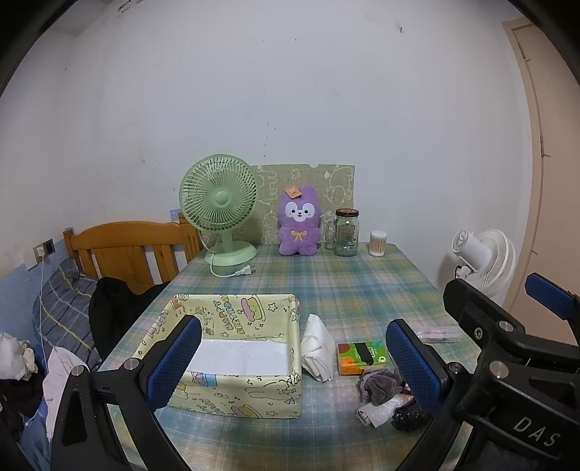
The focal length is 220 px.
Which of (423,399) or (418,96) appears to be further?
(418,96)

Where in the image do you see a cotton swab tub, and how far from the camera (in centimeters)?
[378, 244], 66.7 centimeters

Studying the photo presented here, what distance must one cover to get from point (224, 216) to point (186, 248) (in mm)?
318

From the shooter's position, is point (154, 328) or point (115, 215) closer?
point (154, 328)

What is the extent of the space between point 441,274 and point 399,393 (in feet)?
2.681

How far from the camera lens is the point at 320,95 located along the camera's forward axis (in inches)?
23.80

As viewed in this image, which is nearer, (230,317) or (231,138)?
(230,317)

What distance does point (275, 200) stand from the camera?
2.459ft

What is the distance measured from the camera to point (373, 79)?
1.856 feet

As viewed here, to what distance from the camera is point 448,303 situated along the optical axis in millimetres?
92

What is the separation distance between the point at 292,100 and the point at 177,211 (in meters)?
0.576

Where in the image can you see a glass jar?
[346,232]

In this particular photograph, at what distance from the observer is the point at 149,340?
22.7 cm

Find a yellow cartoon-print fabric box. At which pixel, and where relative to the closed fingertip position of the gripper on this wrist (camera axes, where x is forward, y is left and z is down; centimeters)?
(254, 395), offset (6.5, 3.9, 11.3)

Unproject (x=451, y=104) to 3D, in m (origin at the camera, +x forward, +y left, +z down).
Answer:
(0.568, -0.636, -0.593)

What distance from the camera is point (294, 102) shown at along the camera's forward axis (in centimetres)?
61.7

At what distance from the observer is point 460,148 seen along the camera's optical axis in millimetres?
634

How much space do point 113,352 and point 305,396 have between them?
360mm

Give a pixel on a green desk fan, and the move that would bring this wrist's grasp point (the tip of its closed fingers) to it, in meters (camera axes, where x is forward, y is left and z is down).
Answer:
(219,203), offset (0.404, 0.183, -0.161)

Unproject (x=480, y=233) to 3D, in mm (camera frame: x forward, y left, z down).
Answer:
(681, -782, -80)

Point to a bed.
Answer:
[120,250]

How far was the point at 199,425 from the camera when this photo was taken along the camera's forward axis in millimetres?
203
